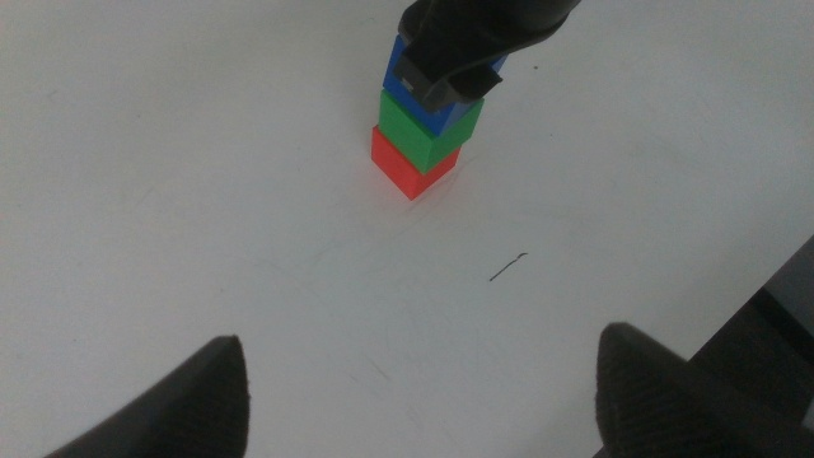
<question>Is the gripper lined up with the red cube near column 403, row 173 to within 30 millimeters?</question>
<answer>No.</answer>
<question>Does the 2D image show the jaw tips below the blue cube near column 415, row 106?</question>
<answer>Yes.</answer>
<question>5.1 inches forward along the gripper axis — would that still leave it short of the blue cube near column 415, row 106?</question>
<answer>Yes.</answer>
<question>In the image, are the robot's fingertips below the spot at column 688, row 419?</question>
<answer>No.</answer>
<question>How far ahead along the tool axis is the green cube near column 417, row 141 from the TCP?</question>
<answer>26.3 centimeters.</answer>
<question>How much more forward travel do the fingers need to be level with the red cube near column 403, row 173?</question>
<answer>31.1 centimeters.</answer>
